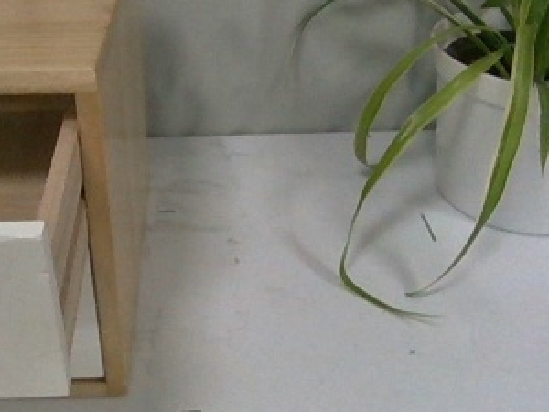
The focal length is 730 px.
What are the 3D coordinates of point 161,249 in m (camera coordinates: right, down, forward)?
(-0.089, 0.035, 0.572)

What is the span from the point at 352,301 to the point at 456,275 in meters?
0.09

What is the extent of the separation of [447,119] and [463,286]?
0.14 m

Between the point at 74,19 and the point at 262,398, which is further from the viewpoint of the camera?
the point at 262,398

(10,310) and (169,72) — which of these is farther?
(169,72)

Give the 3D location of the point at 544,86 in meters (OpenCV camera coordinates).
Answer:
(0.177, -0.079, 0.503)

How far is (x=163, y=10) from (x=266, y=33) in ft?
0.32

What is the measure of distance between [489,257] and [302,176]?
179 mm

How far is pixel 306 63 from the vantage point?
694 millimetres

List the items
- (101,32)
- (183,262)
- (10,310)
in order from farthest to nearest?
1. (183,262)
2. (101,32)
3. (10,310)

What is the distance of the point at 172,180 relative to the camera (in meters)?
0.66

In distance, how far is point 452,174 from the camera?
0.63 metres

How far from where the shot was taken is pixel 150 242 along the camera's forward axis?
22.89 inches

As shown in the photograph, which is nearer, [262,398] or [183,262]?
[262,398]

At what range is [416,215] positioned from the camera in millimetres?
632

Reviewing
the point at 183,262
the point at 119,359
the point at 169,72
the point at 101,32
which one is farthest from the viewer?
the point at 169,72

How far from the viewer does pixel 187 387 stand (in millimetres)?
453

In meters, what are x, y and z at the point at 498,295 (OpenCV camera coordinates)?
(0.159, 0.064, 0.548)

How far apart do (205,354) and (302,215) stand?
0.18 metres

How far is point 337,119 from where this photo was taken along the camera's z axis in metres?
0.74

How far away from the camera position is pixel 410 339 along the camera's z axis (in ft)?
1.65

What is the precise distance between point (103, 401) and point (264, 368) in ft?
0.34

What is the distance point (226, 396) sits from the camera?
0.45m
